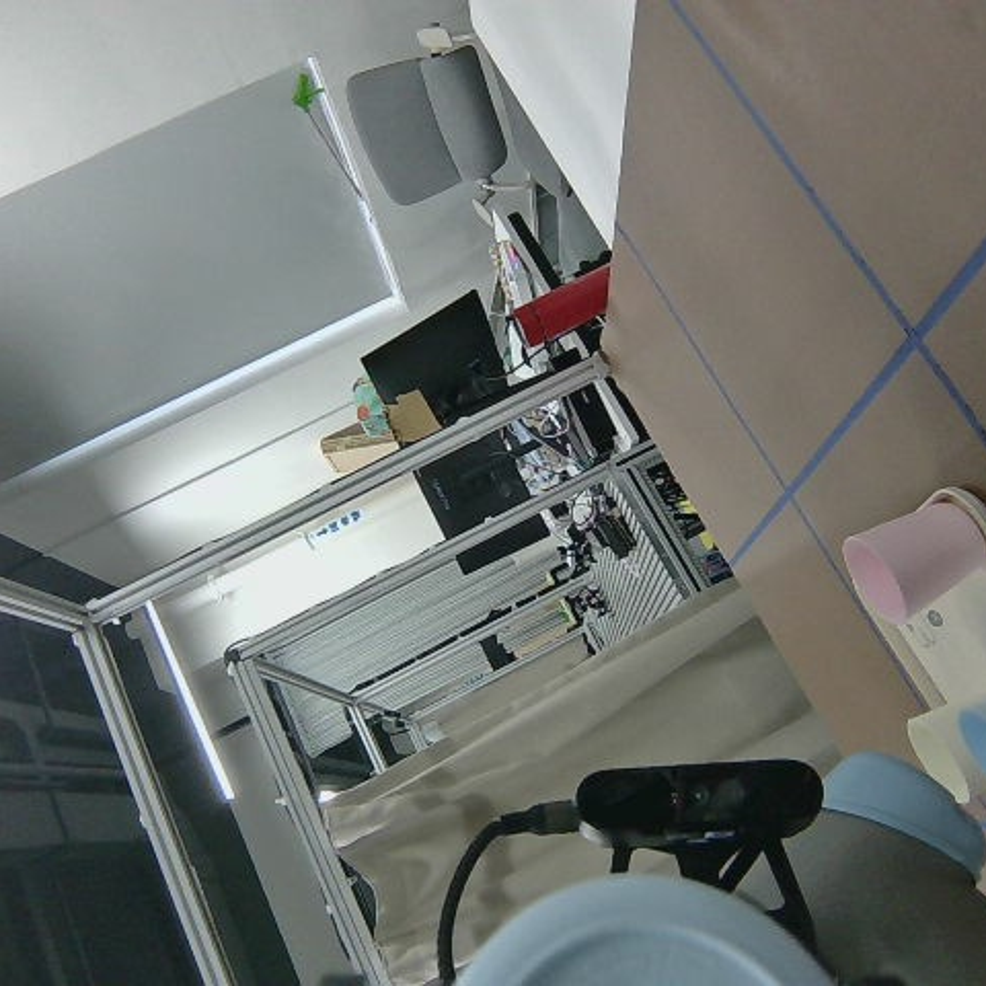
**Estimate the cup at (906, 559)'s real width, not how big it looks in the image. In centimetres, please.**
About 6.5 cm across.

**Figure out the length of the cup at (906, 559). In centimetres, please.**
close to 10.1 cm

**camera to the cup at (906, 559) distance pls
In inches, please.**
The camera is 27.5 in from the cup at (906, 559).

